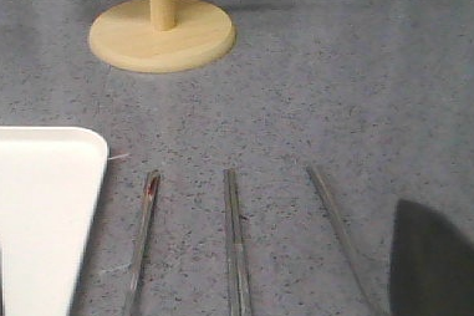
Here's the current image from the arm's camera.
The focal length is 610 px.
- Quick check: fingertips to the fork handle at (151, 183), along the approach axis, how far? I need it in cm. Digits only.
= 29.5
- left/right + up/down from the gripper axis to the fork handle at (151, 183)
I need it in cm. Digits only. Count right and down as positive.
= -3.2, 14.1
